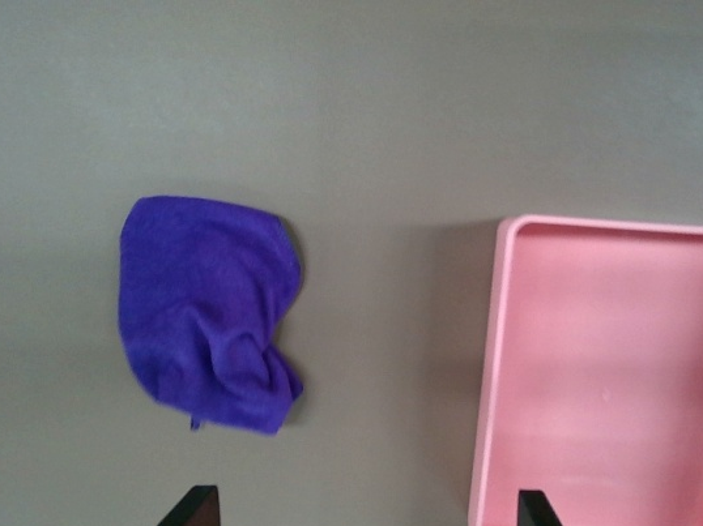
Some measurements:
- Estimate the camera's range to the purple cloth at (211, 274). Reply in plain English.
- The purple cloth sits about 41.9 centimetres away.
- How far off is the pink bin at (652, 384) from whoever took this picture? Reply in plain English.
- Close to 45.3 centimetres.
- gripper has to go right for the pink bin? True or false?
- true
- gripper has to go right for the purple cloth? True or false?
- false
- I'd like to know the vertical offset, gripper frame, from my fingers' line to the purple cloth. Reply in plain English.
- You need 6.3 centimetres up.
